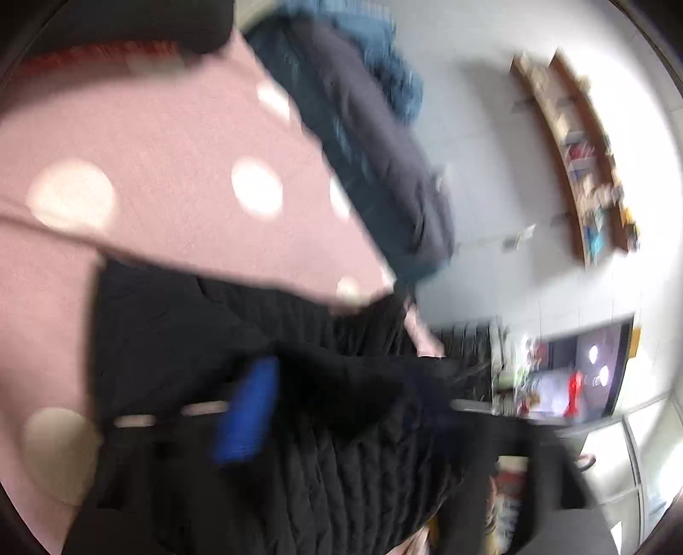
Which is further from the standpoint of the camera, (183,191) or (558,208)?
(558,208)

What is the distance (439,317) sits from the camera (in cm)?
161.4

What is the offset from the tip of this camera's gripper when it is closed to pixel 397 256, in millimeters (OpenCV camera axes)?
(197, -136, 766)

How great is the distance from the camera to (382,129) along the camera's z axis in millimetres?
765

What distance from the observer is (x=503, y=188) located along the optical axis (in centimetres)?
118.5

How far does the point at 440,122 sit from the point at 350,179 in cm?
87.1

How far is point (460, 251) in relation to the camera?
141.8cm

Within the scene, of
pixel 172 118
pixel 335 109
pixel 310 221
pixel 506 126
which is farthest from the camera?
pixel 506 126

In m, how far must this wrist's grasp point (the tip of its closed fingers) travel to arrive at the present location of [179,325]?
0.098

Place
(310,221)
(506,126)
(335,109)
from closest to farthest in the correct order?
(310,221)
(335,109)
(506,126)

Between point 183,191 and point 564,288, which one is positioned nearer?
point 183,191

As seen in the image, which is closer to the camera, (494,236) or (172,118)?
(172,118)

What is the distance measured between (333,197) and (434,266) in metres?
0.641

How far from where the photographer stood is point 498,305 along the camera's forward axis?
4.573 ft

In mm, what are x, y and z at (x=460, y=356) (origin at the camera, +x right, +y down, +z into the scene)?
(606, 357, 1188)

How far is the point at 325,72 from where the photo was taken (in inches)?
27.95

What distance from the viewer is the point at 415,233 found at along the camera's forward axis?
818mm

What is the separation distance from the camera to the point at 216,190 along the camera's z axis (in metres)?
0.207

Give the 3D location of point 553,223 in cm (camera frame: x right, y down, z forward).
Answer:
(121.8, -35.8, 109.1)

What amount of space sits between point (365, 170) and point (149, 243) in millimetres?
780

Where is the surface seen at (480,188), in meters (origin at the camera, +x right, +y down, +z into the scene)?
(0.789, -0.545, 1.248)

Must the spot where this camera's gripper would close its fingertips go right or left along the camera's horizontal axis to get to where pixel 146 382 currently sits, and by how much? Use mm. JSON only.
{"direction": "left", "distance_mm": 104}

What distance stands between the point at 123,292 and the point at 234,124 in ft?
0.716

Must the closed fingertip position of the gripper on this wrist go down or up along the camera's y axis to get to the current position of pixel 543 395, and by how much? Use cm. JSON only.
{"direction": "down", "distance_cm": 188.9}

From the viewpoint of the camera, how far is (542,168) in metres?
1.029

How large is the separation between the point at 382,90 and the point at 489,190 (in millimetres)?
792

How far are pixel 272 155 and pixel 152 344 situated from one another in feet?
0.842
